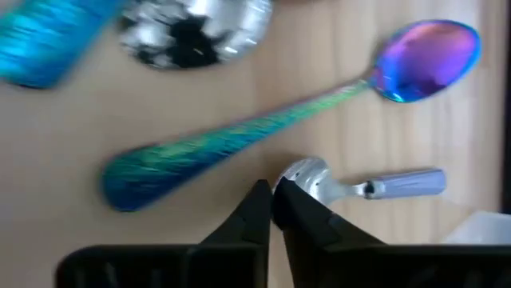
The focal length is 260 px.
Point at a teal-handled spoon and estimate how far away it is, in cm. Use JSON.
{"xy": [429, 53], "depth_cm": 13.5}
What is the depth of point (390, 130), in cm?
15.4
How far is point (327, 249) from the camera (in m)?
0.059
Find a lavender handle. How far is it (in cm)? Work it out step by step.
Position in the image: (421, 183)
Edge pixels: (404, 173), (406, 196)
Apparent span = √((406 − 404)² + (196 − 173)²) = 23 px
Actual span ≈ 1.4 cm
Distance = focal length × actual span ÷ apparent span = 260 × 1.4 ÷ 23 = 15.8 cm
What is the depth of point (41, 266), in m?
0.076
